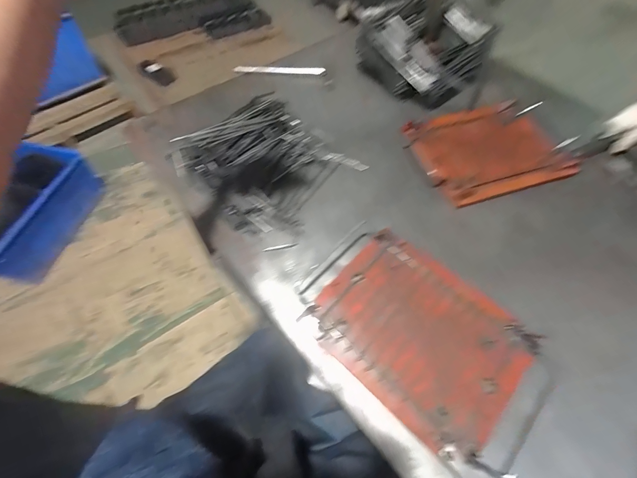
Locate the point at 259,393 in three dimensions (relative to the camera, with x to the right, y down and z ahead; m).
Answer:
(-0.106, 0.280, 0.585)

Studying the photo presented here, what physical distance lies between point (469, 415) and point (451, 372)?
0.184ft

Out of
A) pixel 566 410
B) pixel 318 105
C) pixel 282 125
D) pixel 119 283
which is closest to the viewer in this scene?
pixel 566 410

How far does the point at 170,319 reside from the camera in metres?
1.243

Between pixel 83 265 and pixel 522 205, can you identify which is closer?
pixel 522 205

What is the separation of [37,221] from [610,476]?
1739 mm

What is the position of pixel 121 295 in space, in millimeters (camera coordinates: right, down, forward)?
(-776, 221, 1274)

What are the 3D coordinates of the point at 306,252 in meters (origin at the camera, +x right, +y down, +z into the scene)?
(-0.021, 0.024, 0.585)

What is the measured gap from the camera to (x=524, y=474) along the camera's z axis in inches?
17.49

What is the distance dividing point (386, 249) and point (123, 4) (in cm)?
256.0

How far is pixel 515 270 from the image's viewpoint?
24.07 inches

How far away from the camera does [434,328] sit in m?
0.506

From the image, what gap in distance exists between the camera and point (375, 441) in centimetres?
45.2

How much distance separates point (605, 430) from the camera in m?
0.449

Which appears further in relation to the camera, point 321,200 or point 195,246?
point 195,246

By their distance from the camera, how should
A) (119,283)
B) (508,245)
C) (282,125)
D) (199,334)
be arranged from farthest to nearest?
(119,283), (199,334), (282,125), (508,245)

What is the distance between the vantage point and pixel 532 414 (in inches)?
17.32

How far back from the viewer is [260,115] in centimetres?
71.9

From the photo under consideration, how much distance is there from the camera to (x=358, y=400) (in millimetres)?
467

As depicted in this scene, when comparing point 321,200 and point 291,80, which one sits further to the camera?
point 291,80

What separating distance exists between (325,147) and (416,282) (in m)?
0.354

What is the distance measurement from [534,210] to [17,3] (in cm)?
76.3

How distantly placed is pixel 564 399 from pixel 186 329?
1145mm
